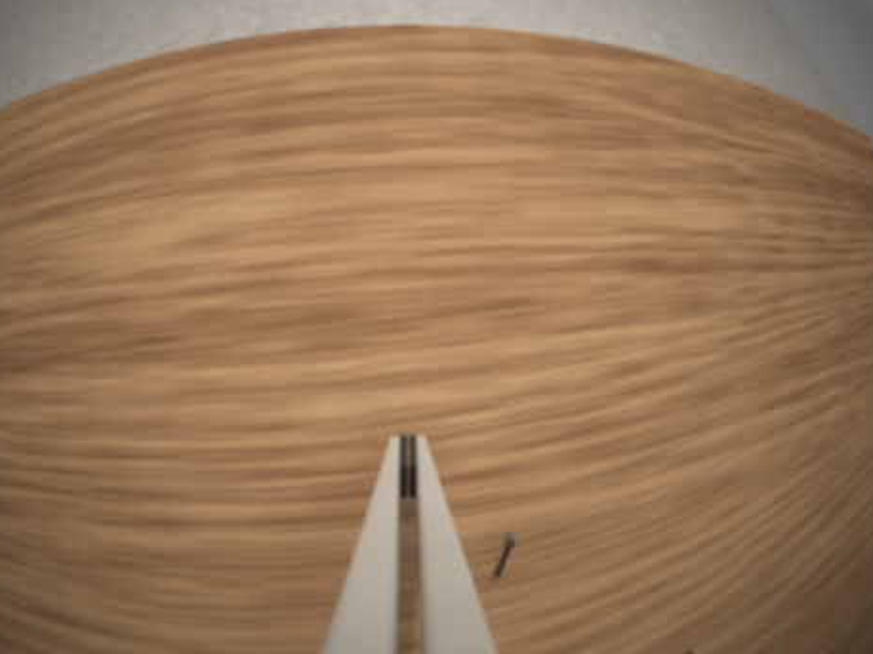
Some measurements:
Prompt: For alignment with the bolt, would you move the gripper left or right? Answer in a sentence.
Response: It's right for the bolt.

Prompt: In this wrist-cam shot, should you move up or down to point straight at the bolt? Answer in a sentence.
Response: Head down to aim at the bolt.

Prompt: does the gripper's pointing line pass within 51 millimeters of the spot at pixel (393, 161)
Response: No

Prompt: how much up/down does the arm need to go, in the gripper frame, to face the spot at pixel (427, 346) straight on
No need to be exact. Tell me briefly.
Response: 30 millimeters up in the tool frame.

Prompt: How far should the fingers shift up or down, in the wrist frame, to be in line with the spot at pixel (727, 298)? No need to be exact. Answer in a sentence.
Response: The spot at pixel (727, 298) is 42 millimeters up.

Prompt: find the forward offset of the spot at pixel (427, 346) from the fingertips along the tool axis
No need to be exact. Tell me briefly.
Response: Something like 35 millimeters.

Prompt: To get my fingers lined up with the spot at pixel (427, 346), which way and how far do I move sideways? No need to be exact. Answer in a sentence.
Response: My estimate is 9 millimeters right.

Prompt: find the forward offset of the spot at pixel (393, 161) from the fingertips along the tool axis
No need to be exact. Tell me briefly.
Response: Close to 91 millimeters.

